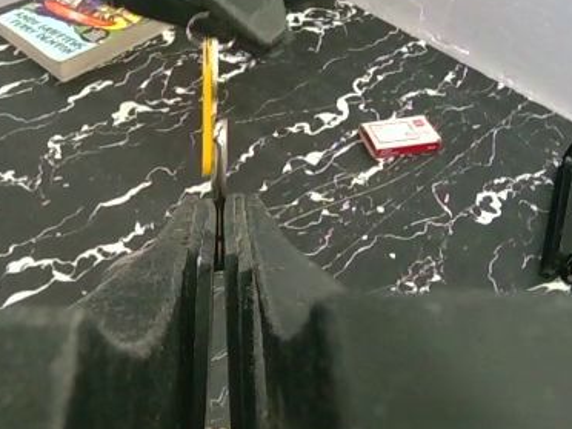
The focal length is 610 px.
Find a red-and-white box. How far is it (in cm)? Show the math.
Location: (405, 136)
Endpoints: (364, 142), (436, 131)
Size in the image = sqrt((436 - 364)**2 + (142 - 131)**2) = 73 px
Real size ~ 7.3 cm
Depth = focal length * real size / size in the image = 610 * 7.3 / 73 = 61.0 cm
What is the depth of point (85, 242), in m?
0.483
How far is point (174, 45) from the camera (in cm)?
69.1
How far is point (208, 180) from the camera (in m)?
0.534
